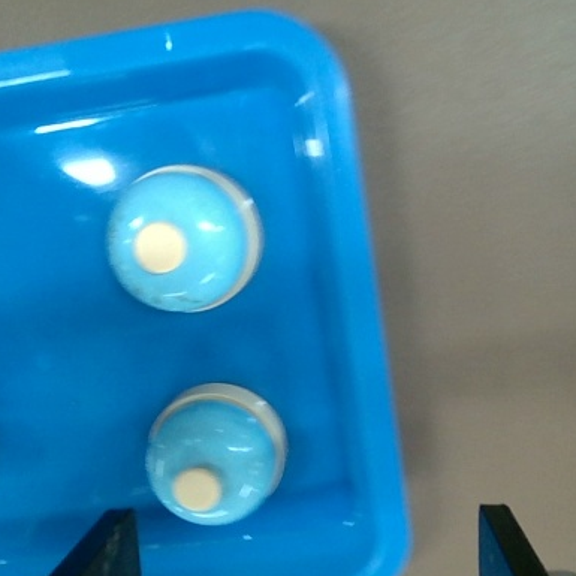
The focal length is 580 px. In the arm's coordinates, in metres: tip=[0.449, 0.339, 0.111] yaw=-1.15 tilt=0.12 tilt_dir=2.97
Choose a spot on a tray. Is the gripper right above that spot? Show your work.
Tray: pixel (5, 314)
Going straight down, the gripper lands at: (336, 380)
Gap right in the picture ≈ -0.159 m
Gap up in the picture ≈ 0.032 m
Picture right, in the arm's axes = (cos(yaw), sin(yaw)) = (cos(-1.15), sin(-1.15)) = (0.408, -0.913)
Picture up, in the arm's axes = (-sin(yaw), cos(yaw)) = (0.913, 0.408)
Move = gap right · picture right + gap up · picture up = -0.159 · (0.408, -0.913) + 0.032 · (0.913, 0.408) = (-0.036, 0.158) m
Goal = tip + move = (0.449, 0.339) + (-0.036, 0.158) = (0.413, 0.497) m
Distance to move = √((-0.036)² + 0.158²) = 0.162 m
Lined up (within 0.02 m)? 0.162 ≥ 0.02, so no
